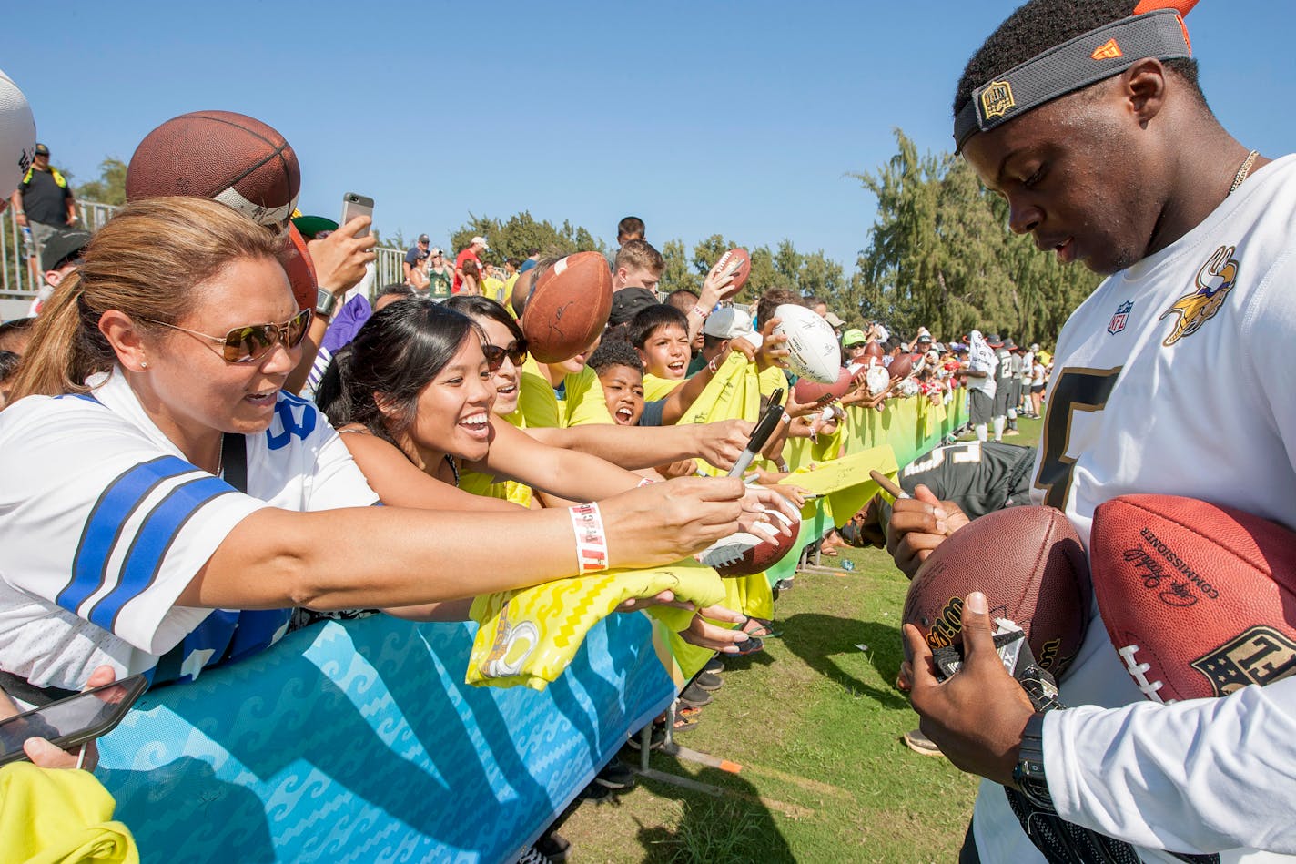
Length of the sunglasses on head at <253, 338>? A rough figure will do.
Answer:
17 centimetres
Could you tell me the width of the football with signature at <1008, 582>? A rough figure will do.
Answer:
17 centimetres
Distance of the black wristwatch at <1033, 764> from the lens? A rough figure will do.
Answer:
74 centimetres
